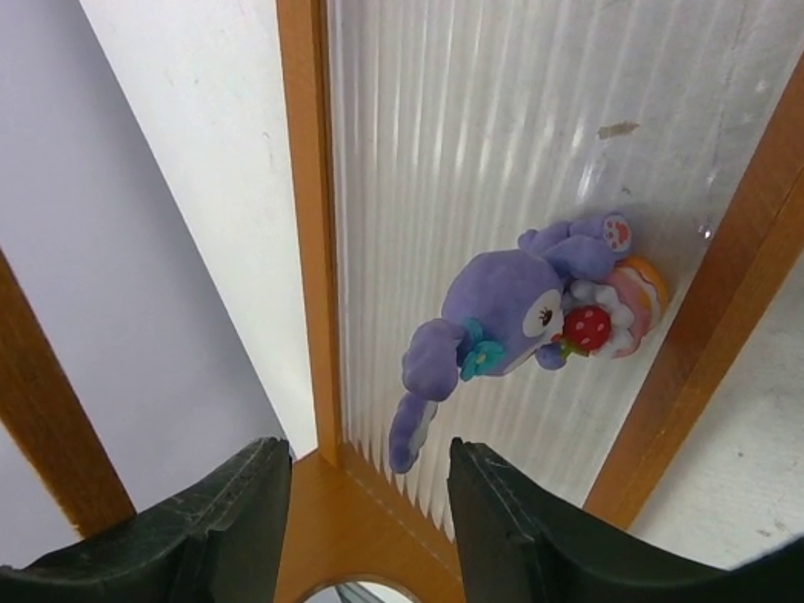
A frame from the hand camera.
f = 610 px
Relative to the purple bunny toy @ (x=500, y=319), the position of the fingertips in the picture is lower.
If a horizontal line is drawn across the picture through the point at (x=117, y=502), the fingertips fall above it.
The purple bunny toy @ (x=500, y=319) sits 0.042 metres from the gripper's fingertips.
